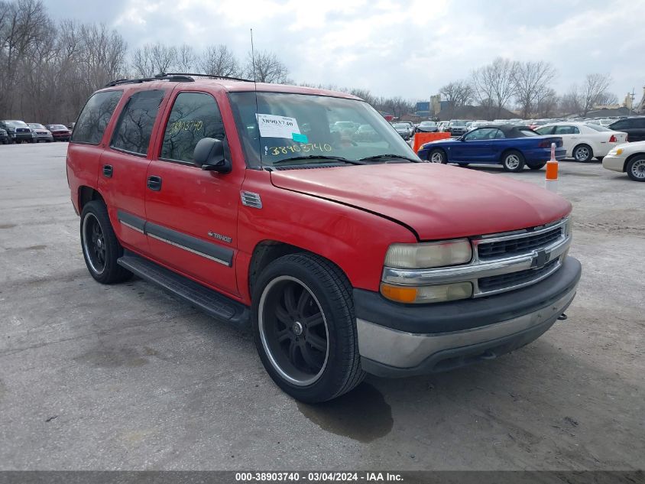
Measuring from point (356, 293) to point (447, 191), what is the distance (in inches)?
33.2

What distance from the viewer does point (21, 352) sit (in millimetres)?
3660

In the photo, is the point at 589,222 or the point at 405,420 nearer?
the point at 405,420

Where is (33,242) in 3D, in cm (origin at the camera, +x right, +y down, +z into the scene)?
(-391, 0, 692)

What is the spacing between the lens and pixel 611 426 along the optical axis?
284cm

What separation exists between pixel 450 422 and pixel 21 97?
219 feet

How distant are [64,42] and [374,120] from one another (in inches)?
2961

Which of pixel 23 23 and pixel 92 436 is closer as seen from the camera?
pixel 92 436

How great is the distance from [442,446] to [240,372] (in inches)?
55.2

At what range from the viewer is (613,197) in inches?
421

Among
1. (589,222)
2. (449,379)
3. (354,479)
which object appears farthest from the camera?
(589,222)

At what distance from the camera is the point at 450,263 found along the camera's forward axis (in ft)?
8.30

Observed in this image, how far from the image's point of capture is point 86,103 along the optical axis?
5627 millimetres

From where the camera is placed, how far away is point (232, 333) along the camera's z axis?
13.2 ft

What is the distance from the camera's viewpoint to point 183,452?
8.43ft

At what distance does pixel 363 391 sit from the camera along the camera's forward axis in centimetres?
319

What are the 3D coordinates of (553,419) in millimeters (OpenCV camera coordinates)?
(1306, 1002, 2892)

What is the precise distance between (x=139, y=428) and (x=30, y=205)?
8597 millimetres

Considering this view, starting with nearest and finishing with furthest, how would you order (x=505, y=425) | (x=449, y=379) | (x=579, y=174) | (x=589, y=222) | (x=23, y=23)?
(x=505, y=425), (x=449, y=379), (x=589, y=222), (x=579, y=174), (x=23, y=23)

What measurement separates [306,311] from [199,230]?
1069 mm

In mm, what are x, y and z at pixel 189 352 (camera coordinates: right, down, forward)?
(-952, 795, 3676)

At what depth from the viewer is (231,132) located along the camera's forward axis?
136 inches

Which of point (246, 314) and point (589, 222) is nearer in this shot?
point (246, 314)
